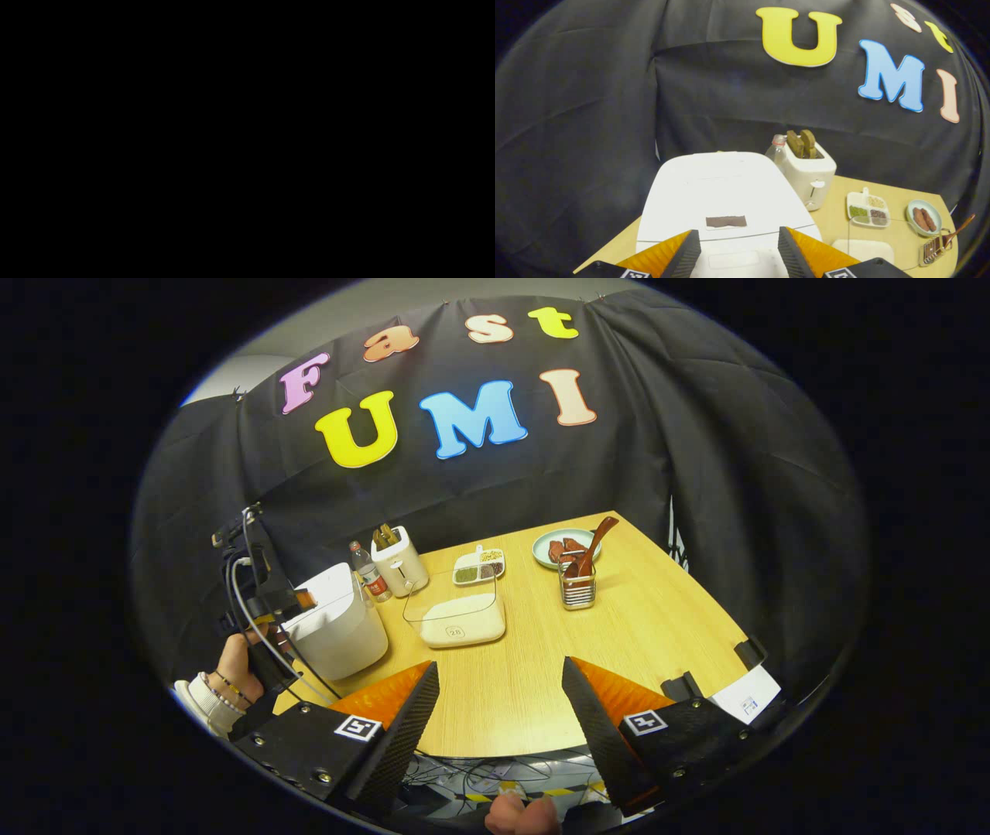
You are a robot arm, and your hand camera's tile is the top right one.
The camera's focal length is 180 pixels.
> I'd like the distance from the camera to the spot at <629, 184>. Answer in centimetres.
~74.4 cm
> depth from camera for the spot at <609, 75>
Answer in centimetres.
~56.6 cm
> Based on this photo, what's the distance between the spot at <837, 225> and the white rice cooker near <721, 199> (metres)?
~0.388 m
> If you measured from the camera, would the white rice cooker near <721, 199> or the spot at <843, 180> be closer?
The white rice cooker near <721, 199>
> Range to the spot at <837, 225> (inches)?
~15.8 in
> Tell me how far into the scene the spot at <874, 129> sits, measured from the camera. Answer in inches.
~24.7 in
